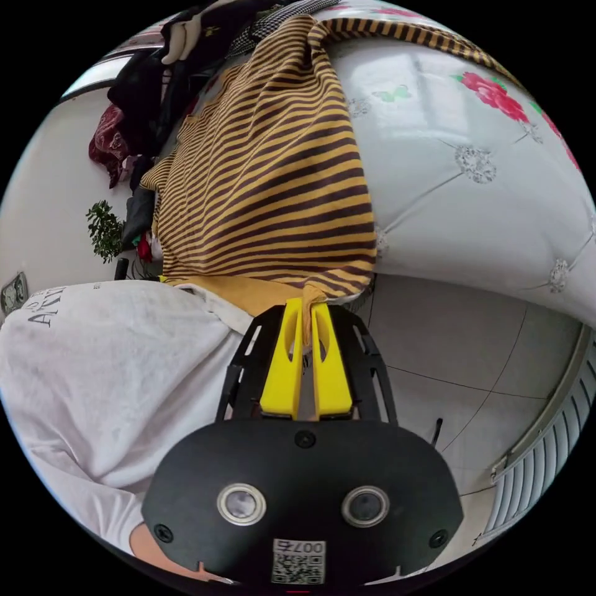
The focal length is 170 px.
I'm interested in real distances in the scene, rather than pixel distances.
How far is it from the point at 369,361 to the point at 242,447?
6.1cm

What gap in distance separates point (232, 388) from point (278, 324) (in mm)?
42

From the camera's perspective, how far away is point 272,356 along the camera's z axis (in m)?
0.078

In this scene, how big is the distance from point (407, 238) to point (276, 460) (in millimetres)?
122

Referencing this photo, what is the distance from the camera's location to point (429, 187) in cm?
6.8

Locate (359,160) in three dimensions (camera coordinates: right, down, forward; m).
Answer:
(0.037, -0.090, 0.083)

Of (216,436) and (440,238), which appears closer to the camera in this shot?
(216,436)

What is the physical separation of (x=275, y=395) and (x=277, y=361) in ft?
0.054

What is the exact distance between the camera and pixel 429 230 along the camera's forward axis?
0.078 m

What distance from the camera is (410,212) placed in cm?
8.0

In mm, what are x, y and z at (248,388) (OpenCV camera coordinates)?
(-21, 34, 65)

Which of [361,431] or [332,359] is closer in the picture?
[361,431]

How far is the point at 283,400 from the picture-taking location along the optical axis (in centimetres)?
6.1

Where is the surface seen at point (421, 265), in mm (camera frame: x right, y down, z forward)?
(78, -25, 94)

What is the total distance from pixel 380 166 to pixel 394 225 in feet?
0.127

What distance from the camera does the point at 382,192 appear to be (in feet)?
0.279

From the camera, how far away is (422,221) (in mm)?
79

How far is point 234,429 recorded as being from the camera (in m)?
0.046

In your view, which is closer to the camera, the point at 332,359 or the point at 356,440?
the point at 356,440

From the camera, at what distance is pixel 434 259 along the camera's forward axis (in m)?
0.085
